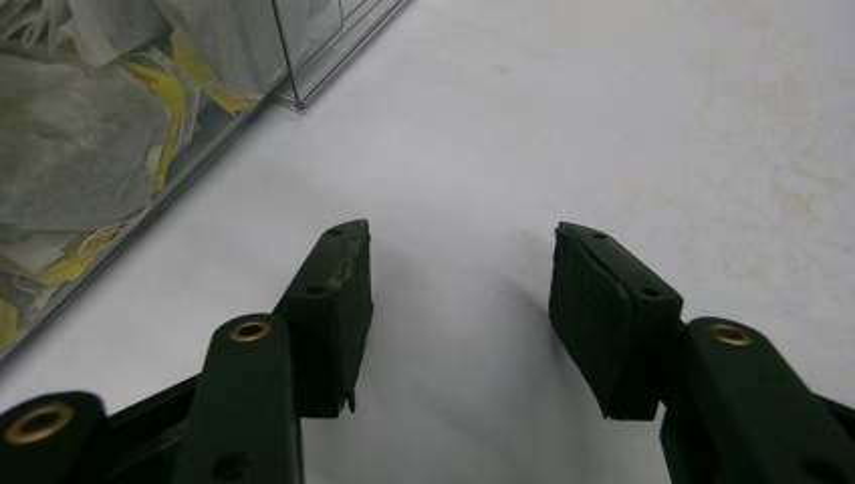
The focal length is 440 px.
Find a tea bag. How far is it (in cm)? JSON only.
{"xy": [83, 122], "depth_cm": 9.1}
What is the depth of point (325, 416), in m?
0.073
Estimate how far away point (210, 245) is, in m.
0.116
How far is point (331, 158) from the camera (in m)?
0.133
